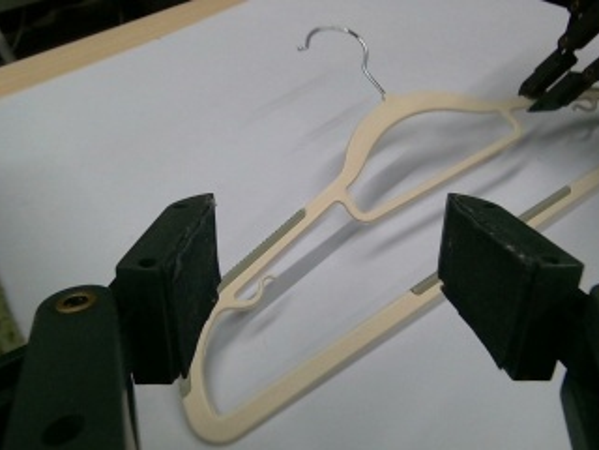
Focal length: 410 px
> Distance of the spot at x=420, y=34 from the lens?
~43.4 cm
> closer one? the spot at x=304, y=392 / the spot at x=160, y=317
The spot at x=160, y=317
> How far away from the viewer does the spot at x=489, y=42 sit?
~42.6 cm
